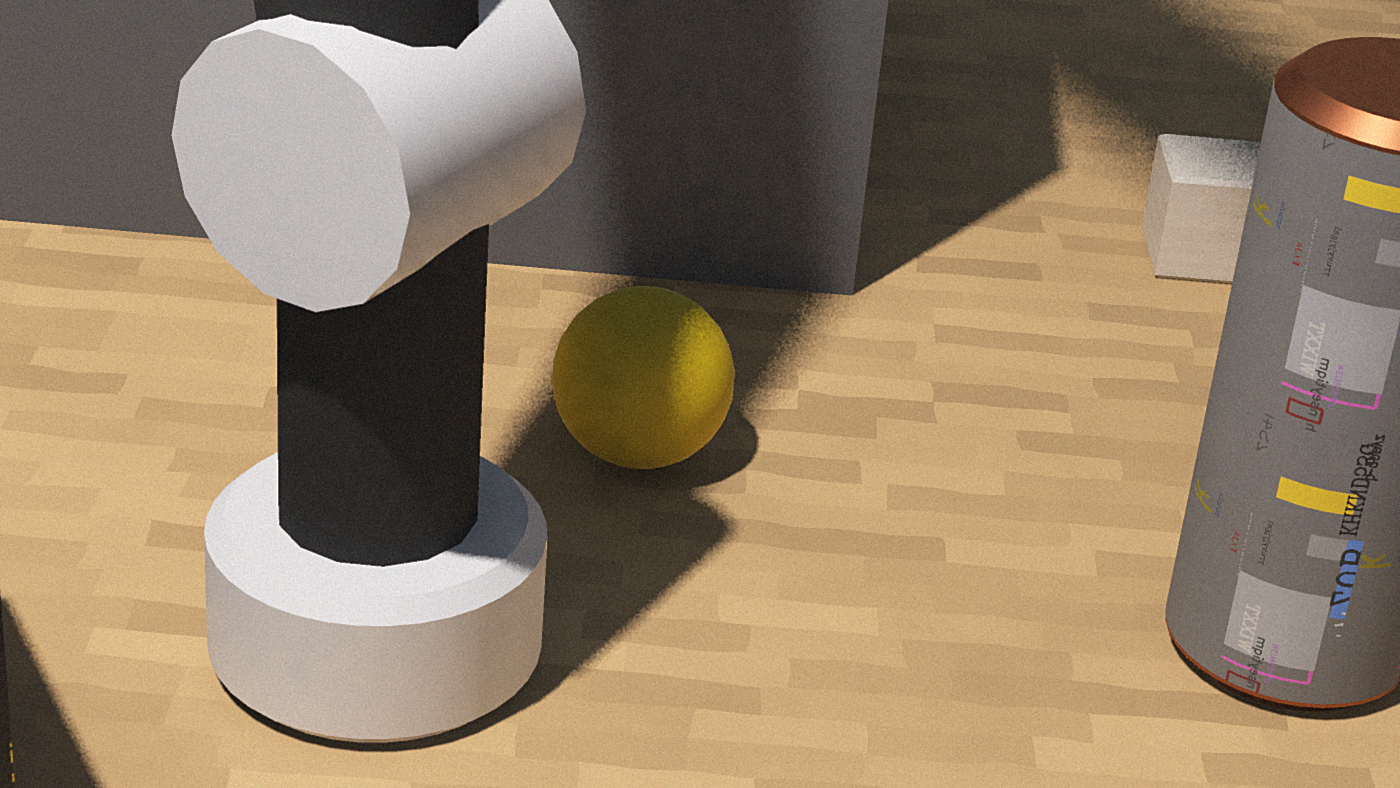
Prompt: From the block at column 1198, row 206, how far is the ball at column 643, row 377, in centimeters? Number only.
Response: 20.1

Prompt: What is the distance between the camera and the block at column 1198, row 206, in centimeters? Number only.
Response: 69.0

Prompt: The ball at column 643, row 377 is further than point column 427, row 84 by how much, in centimeters? Number only.
Response: 13.0

Prompt: If I'm looking through this camera, how far away is point column 497, row 50, in centimeters? Number only.
Response: 45.2

